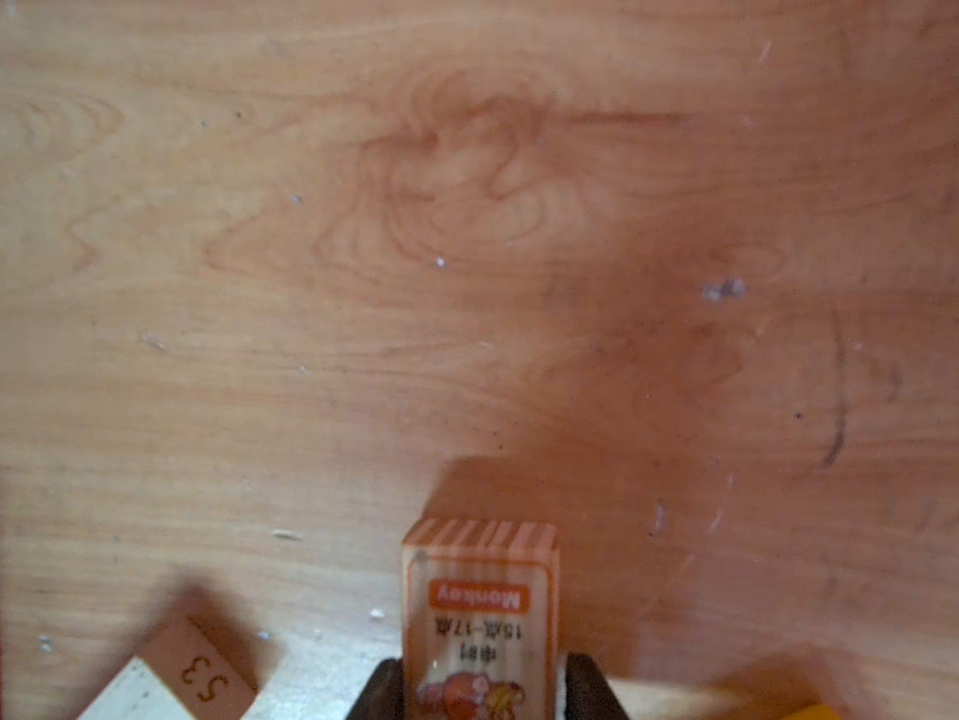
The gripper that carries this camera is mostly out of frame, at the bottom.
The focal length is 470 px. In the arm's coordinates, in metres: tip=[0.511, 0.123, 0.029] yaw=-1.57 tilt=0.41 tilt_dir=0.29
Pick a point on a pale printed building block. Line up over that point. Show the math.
Pale printed building block: pixel (479, 624)
Where the gripper would land: (490, 684)
Error right in the picture ≈ -0.001 m
Error up in the picture ≈ 0.016 m
Picture right, in the arm's axes = (cos(yaw), sin(yaw)) = (cos(-1.57), sin(-1.57)) = (0.001, -1.000)
Picture up, in the arm's axes = (-sin(yaw), cos(yaw)) = (1.000, 0.001)
Move = error right × picture right + error up × picture up = -0.001 × (0.001, -1.000) + 0.016 × (1.000, 0.001) = (0.016, 0.001) m
New position = tip + move = (0.511, 0.123) + (0.016, 0.001) = (0.527, 0.124) m
Distance to move = √(0.016² + 0.001²) = 0.016 m
Already lined up (within 0.02 m)? 0.016 < 0.02, so yes
